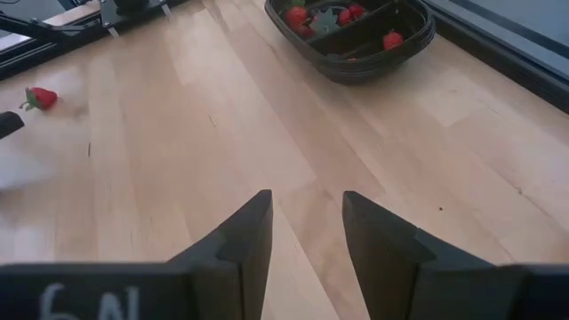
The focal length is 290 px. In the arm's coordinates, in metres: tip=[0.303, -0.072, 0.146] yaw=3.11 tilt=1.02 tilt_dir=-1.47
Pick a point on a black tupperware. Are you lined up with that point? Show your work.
Black tupperware: at (344, 49)
Where the gripper would land, going straight down: (338, 296)
Error right in the image ≈ 0.041 m
Error up in the image ≈ 0.287 m
Image right, in the arm's axes = (cos(yaw), sin(yaw)) = (cos(3.11), sin(3.11)) = (-1.000, 0.032)
Image up, in the arm's axes = (-sin(yaw), cos(yaw)) = (-0.032, -1.000)
Move = error right × image right + error up × image up = 0.041 × (-1.000, 0.032) + 0.287 × (-0.032, -1.000) = (-0.050, -0.286) m
Goal = tip + move = (0.303, -0.072) + (-0.050, -0.286) = (0.253, -0.358) m
Distance to move = √((-0.050)² + (-0.286)²) = 0.290 m
Lined up (within 0.02 m)? 0.290 ≥ 0.02, so no
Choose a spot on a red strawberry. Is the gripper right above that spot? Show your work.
Red strawberry: at (394, 36)
Where the gripper would land, going straight down: (338, 296)
Error right in the image ≈ 0.103 m
Error up in the image ≈ 0.291 m
Image right, in the arm's axes = (cos(yaw), sin(yaw)) = (cos(3.11), sin(3.11)) = (-1.000, 0.032)
Image up, in the arm's axes = (-sin(yaw), cos(yaw)) = (-0.032, -1.000)
Move = error right × image right + error up × image up = 0.103 × (-1.000, 0.032) + 0.291 × (-0.032, -1.000) = (-0.112, -0.288) m
Goal = tip + move = (0.303, -0.072) + (-0.112, -0.288) = (0.191, -0.360) m
Distance to move = √((-0.112)² + (-0.288)²) = 0.309 m
Lined up (within 0.02 m)? 0.309 ≥ 0.02, so no
